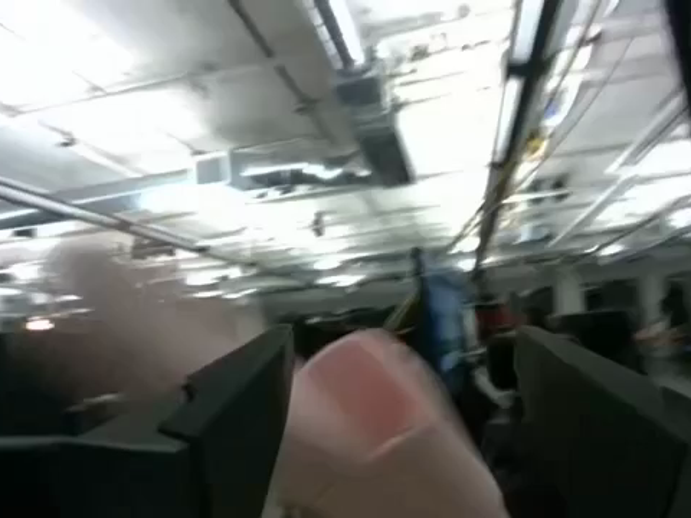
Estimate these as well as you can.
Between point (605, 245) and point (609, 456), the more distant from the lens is point (605, 245).
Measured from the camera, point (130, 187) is 172.2 inches away.
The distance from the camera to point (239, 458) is 2.9 inches.
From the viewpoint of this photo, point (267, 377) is 3.3 inches away.
